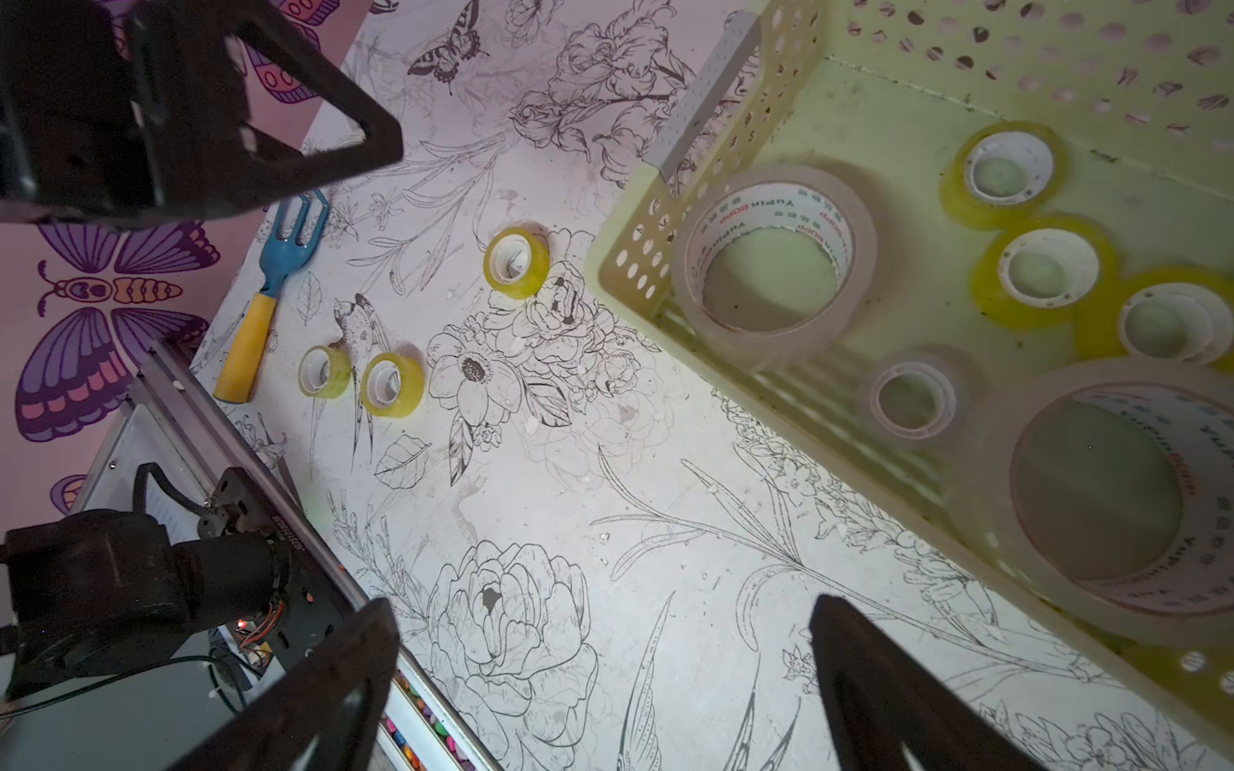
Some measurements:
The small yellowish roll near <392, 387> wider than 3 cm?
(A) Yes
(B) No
(A)
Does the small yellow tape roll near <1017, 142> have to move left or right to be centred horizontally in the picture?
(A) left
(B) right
(A)
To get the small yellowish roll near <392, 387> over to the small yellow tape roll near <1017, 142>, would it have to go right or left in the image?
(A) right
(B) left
(A)
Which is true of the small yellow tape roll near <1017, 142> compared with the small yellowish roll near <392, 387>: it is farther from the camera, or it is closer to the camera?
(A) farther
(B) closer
(B)
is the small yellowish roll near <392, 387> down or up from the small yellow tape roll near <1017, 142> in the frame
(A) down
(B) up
(A)
